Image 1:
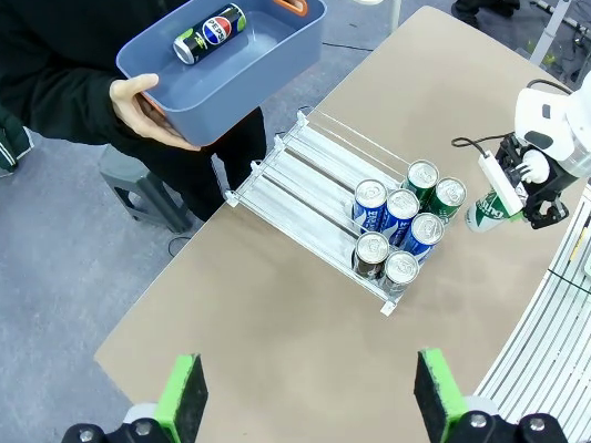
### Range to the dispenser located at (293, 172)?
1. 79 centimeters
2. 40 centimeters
1

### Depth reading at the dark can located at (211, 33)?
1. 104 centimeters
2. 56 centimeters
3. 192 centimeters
2

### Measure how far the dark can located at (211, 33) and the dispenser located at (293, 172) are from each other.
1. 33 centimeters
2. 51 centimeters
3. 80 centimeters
1

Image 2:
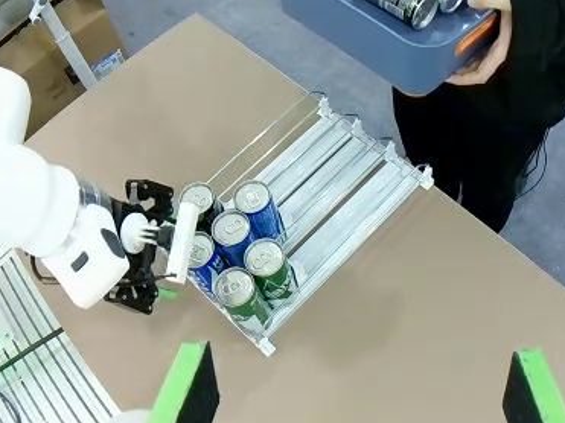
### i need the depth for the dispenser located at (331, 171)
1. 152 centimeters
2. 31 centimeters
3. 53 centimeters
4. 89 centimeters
4

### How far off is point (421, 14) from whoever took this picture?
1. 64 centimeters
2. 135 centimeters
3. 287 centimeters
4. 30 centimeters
1

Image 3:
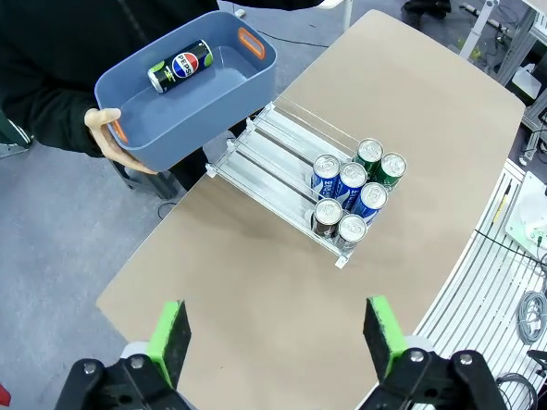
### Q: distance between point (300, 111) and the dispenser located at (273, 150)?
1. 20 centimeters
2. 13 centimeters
2

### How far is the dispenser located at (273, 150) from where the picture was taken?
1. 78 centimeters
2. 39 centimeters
1

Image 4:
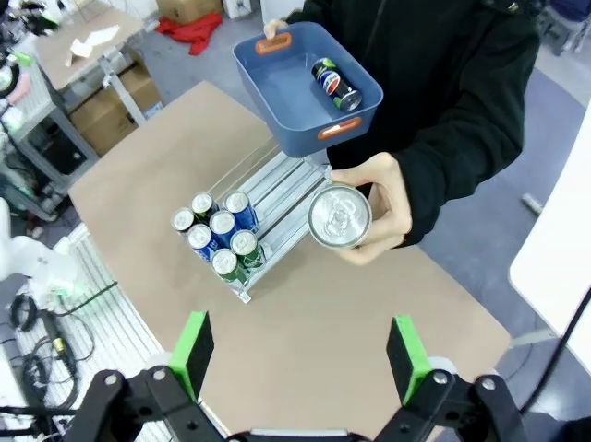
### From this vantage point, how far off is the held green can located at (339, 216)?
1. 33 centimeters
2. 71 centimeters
1

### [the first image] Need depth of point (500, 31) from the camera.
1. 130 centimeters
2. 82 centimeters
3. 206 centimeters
3

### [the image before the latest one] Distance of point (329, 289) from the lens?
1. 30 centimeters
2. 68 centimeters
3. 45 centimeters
2

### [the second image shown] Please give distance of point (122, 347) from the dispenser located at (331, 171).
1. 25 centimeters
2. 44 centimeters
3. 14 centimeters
2

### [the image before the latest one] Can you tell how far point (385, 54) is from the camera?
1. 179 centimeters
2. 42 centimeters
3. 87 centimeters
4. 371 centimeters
3

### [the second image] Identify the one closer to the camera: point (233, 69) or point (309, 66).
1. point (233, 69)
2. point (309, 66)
1

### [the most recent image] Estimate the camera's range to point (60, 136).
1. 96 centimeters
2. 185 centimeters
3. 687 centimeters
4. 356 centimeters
2

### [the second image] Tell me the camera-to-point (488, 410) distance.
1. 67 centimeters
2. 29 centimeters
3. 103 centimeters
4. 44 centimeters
1

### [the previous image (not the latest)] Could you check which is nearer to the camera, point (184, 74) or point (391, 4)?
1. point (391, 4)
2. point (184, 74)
2

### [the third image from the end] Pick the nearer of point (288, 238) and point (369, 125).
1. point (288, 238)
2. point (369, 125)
1

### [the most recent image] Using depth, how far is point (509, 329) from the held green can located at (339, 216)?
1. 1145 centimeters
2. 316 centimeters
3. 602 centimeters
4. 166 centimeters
4

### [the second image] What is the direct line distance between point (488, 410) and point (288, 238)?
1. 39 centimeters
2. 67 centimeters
1

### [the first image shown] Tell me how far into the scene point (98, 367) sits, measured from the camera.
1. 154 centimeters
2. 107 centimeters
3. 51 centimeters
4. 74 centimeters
1

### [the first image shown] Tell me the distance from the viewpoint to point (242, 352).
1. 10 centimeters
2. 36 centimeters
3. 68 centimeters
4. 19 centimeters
3

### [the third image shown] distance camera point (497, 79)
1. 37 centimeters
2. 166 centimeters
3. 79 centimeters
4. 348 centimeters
2

